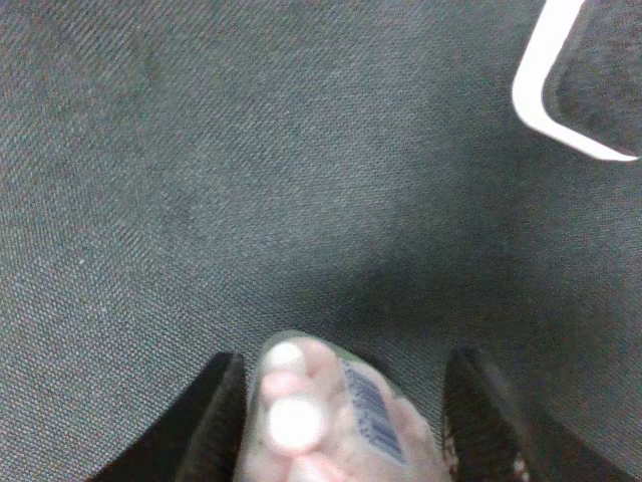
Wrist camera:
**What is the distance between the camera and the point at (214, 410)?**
9.7 cm.

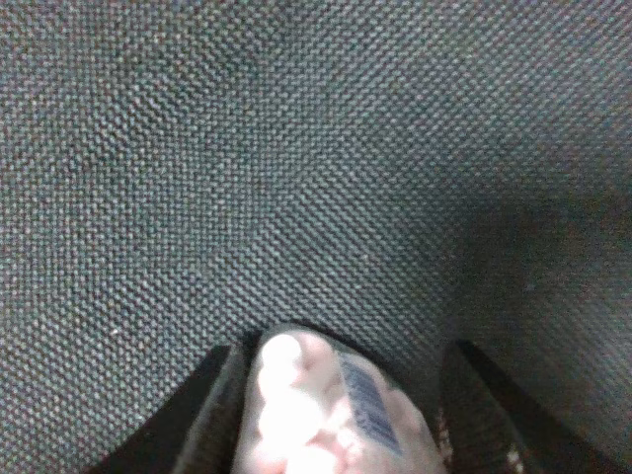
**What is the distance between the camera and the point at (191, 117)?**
11.7 cm.

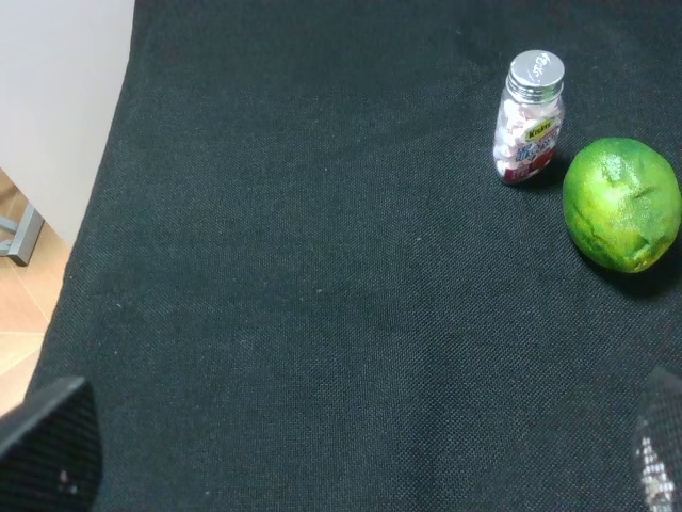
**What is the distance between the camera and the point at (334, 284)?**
39.8 cm.

